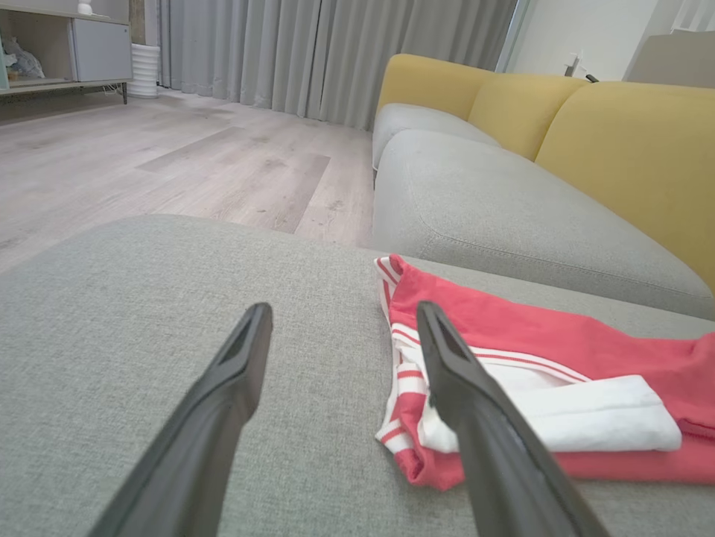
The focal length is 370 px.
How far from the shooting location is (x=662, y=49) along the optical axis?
55.10 inches

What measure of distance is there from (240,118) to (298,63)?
36.50 inches

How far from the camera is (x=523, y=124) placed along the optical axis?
1.660m

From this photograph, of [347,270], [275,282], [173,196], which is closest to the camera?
[275,282]

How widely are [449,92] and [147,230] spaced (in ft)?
8.767

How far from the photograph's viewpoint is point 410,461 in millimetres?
154

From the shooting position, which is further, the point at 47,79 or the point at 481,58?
the point at 481,58

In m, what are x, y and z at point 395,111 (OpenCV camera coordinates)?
(0.216, -0.892, 2.111)

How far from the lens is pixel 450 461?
0.154 meters

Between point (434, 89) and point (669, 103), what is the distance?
1.910 meters

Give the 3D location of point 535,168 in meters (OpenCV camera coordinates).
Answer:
(0.557, -0.311, 1.165)

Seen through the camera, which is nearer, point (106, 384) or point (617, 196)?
point (106, 384)

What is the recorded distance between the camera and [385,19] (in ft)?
10.154

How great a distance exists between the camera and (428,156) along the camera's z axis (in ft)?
3.193

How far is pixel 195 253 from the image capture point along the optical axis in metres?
0.305

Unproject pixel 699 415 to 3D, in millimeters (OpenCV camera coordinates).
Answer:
(198, 85, 205)

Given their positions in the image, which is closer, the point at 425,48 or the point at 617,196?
the point at 617,196

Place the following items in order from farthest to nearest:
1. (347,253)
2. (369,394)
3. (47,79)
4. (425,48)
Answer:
(425,48), (47,79), (347,253), (369,394)

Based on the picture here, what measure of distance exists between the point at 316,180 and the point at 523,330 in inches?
65.50

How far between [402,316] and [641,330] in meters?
0.251

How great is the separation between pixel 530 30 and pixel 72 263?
3.253m

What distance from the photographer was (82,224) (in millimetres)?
982

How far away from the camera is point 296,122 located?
3.055 meters
